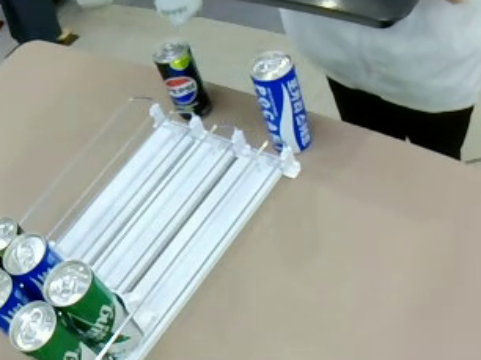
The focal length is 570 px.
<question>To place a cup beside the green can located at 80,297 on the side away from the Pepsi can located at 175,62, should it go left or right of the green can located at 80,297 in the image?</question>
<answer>Left.</answer>
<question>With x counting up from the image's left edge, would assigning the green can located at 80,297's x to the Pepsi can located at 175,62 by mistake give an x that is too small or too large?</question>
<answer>Too small.</answer>
